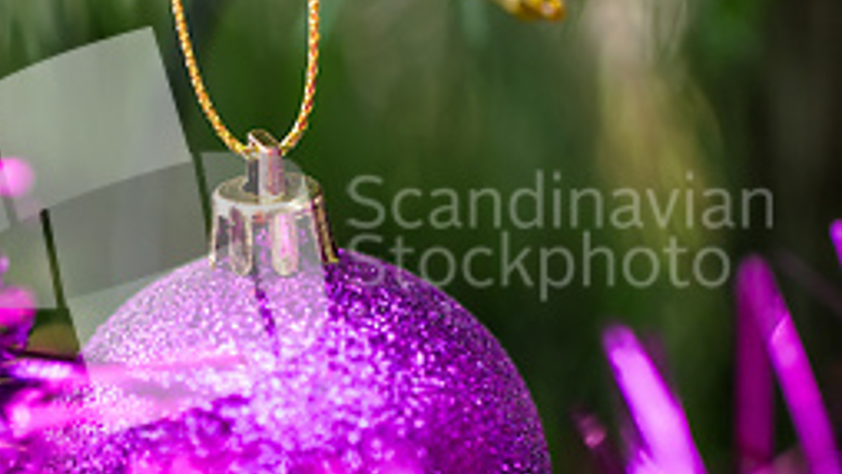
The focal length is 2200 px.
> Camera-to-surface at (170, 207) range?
0.310 m.
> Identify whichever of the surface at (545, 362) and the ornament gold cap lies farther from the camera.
The surface at (545, 362).
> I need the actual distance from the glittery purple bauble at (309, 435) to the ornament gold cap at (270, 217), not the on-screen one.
0.028 m.
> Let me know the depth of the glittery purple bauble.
0.257 m.
